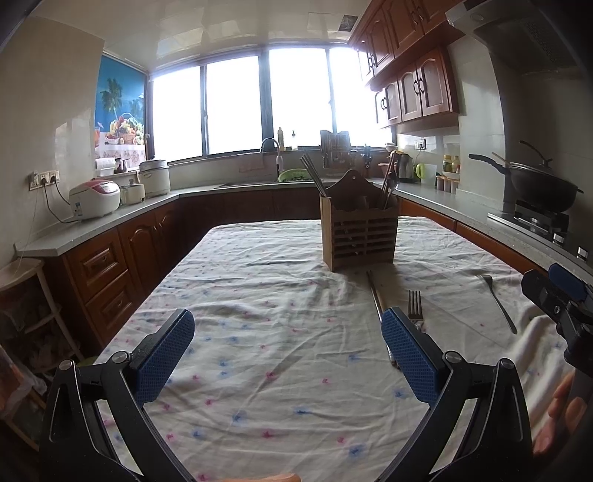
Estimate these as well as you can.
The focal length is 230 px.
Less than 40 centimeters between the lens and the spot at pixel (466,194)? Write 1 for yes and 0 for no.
0

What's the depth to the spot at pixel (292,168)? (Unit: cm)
198.9

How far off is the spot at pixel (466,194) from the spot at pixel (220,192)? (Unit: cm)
153.5

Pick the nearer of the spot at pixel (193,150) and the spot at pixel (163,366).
spot at pixel (163,366)

